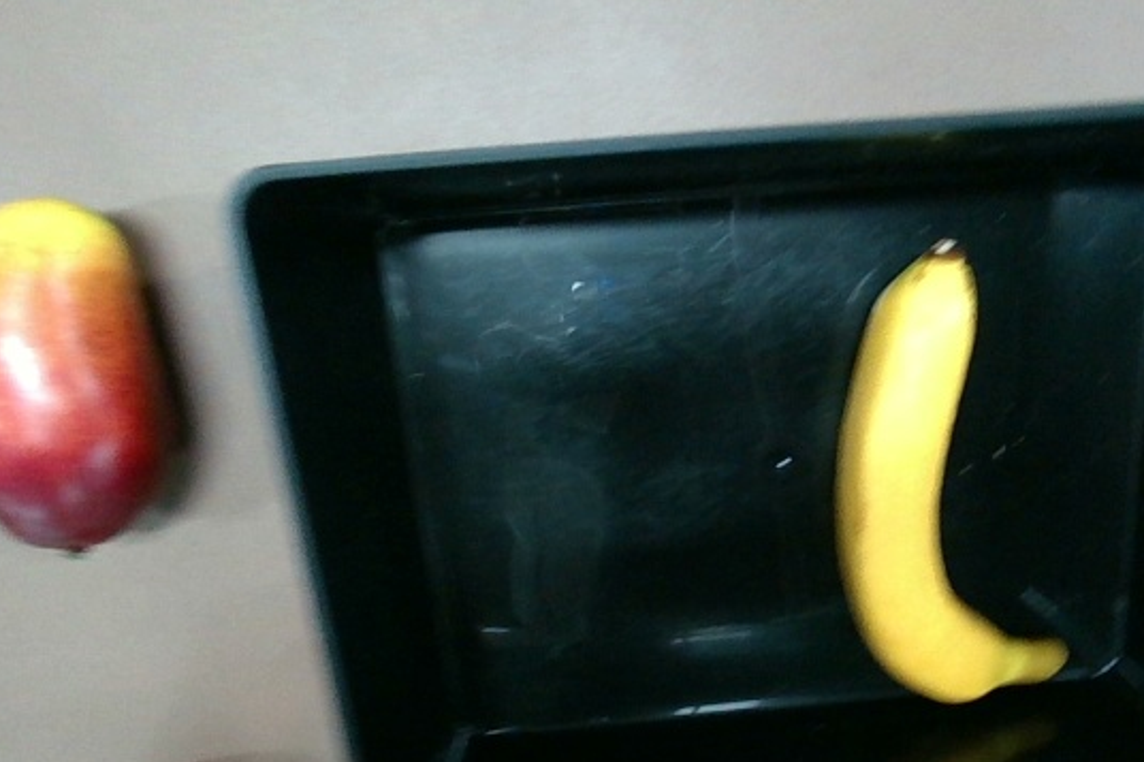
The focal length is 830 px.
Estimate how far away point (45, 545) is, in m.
0.29
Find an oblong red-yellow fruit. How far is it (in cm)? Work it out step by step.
Pixel: (67, 391)
Edges: (69, 203), (69, 547)
Size in the image = 547 − 203 = 344 px
Physical size ≈ 11.8 cm
Distance from the camera = focal length × physical size ÷ size in the image = 830 × 11.8 ÷ 344 = 28.5 cm
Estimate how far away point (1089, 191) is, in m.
0.32
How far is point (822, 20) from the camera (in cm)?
29.6
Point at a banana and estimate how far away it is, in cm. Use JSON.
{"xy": [940, 647], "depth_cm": 32.8}
